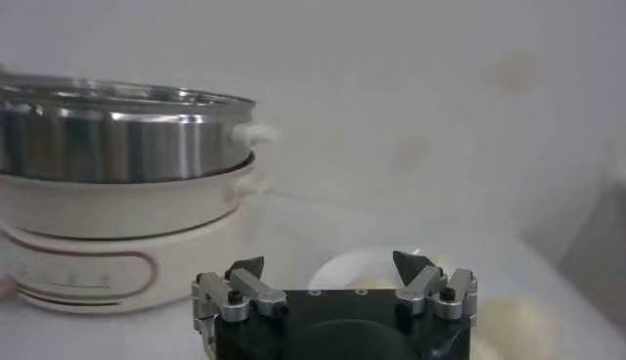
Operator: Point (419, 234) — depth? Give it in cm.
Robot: 68.9cm.
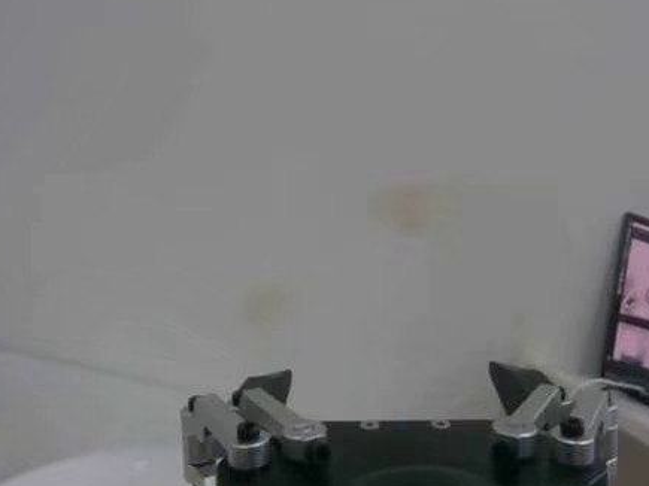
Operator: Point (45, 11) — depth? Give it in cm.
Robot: 67.1cm.
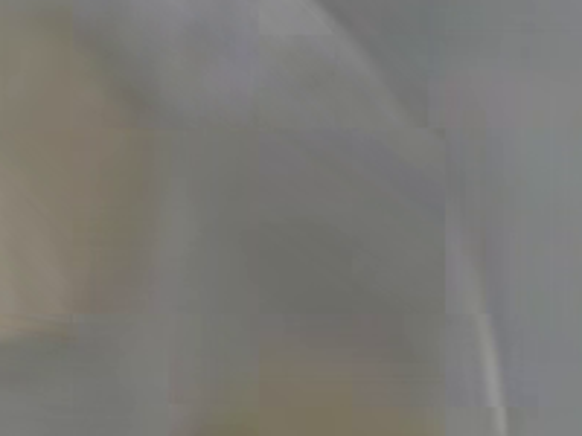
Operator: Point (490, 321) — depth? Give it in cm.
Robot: 29.9cm.
